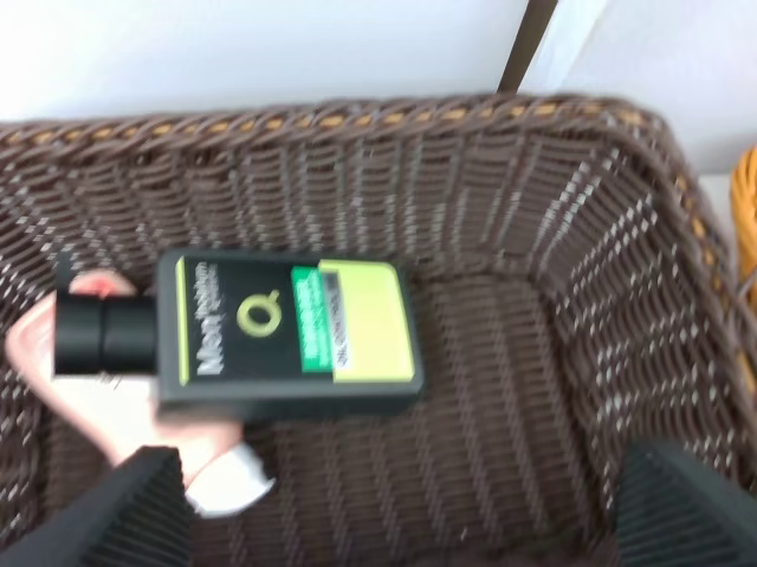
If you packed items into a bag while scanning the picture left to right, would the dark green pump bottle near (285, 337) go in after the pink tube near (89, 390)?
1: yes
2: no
1
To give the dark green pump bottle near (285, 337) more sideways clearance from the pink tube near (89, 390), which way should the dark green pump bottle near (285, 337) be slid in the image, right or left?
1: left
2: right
2
